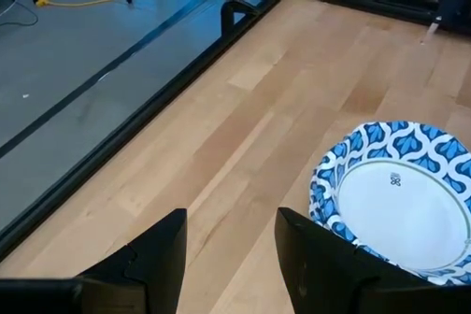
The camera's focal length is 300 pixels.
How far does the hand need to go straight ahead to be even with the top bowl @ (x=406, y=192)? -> About 20.3 centimetres along the axis.
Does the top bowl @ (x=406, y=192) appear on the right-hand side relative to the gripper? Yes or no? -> yes
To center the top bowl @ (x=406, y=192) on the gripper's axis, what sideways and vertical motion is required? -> The gripper should go 20.8 centimetres right and 7.8 centimetres down.
